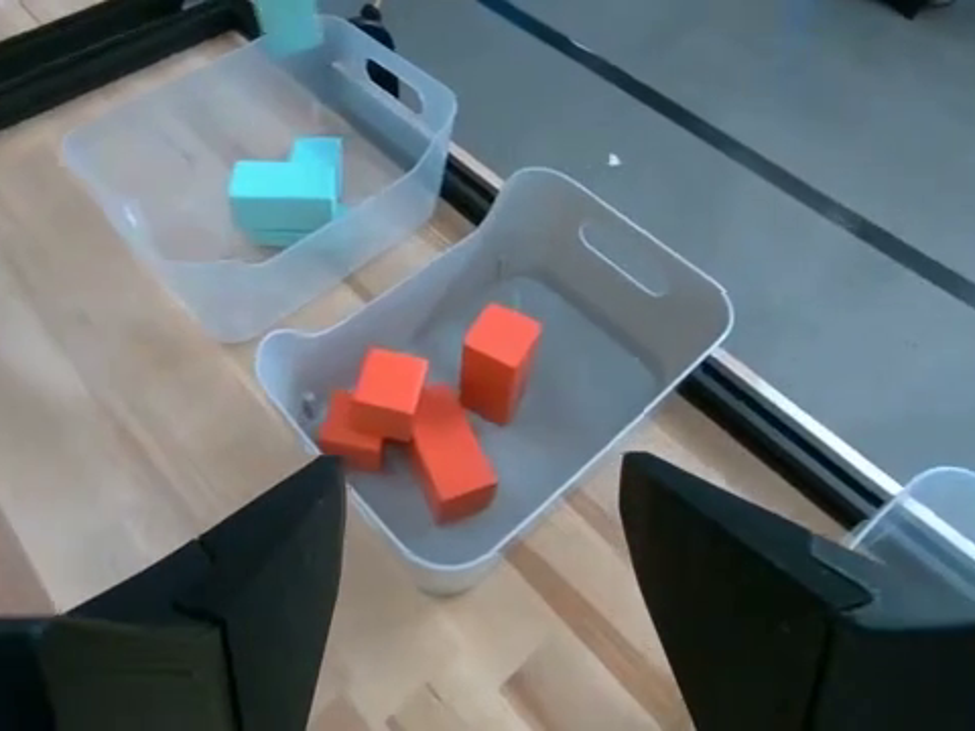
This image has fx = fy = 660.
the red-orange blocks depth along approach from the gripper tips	20.8 cm
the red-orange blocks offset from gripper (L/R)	0.6 cm to the left
